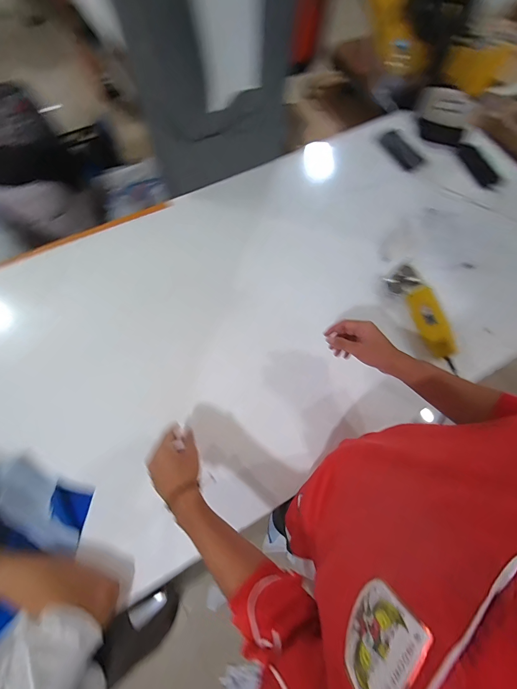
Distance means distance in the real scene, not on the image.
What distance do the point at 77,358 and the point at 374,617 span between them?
739 mm

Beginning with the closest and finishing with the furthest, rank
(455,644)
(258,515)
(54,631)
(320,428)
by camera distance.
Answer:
(455,644)
(54,631)
(258,515)
(320,428)

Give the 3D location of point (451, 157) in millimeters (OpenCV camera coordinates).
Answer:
(568, -552, 906)

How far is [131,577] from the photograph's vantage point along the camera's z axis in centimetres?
54.9

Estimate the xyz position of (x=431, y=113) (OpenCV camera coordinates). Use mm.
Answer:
(528, -705, 938)

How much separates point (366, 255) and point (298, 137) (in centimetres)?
53.3

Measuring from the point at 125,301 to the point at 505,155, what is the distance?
3.851ft

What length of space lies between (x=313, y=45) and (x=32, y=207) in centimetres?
127.5

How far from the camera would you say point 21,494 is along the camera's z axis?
567 millimetres

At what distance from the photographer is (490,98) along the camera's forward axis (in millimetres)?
1062

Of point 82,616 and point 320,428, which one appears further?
point 320,428

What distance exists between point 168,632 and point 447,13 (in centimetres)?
228.4

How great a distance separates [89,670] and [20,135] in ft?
5.17

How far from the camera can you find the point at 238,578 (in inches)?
15.87

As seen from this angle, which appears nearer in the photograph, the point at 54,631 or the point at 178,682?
the point at 54,631

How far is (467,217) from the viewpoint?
0.83m

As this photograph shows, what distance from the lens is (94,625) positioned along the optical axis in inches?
18.83

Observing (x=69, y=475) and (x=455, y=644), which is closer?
(x=455, y=644)

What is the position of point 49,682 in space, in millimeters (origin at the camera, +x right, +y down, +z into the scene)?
(-290, 470, 428)

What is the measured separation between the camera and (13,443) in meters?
0.60

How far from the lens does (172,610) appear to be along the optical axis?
111.3 centimetres

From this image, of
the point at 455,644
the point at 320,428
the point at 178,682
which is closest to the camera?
the point at 455,644

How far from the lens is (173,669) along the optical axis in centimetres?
106.8
